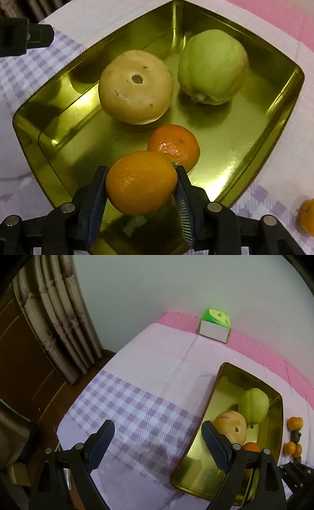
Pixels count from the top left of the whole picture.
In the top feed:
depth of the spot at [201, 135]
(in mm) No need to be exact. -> about 176 millimeters
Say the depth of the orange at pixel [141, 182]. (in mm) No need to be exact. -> about 97 millimeters
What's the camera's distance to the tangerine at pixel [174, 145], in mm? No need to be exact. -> about 139 millimeters
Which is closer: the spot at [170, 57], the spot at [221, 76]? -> the spot at [221, 76]
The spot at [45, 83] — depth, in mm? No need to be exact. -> about 153 millimeters
